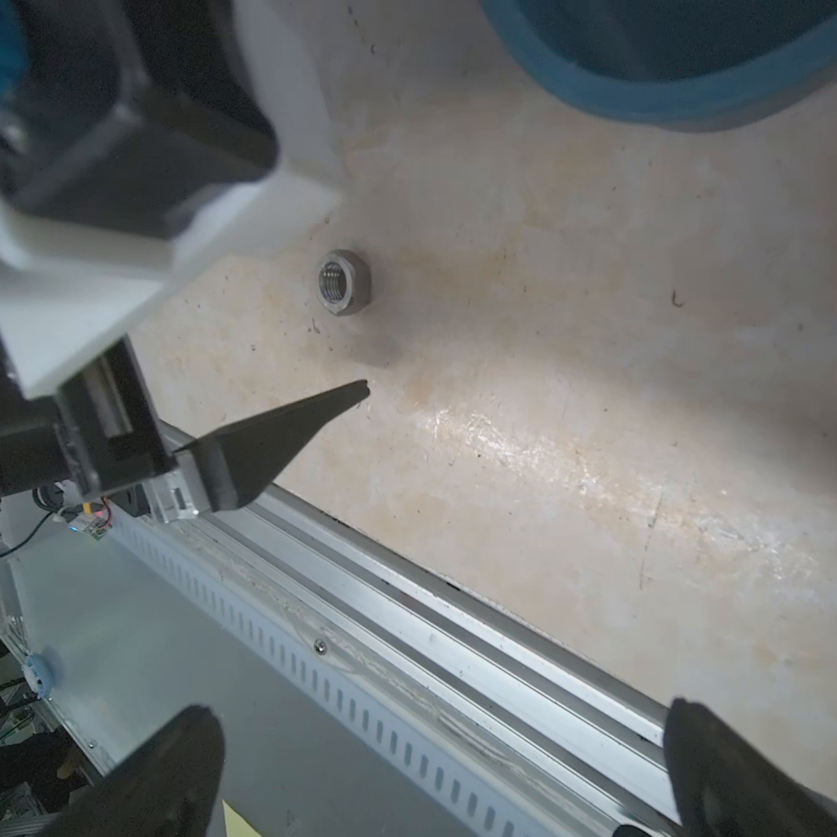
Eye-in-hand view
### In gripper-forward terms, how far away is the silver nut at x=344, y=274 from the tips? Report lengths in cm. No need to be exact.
About 16 centimetres along the axis.

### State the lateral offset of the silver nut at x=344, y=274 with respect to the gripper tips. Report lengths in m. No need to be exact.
I'd say 0.05 metres left.

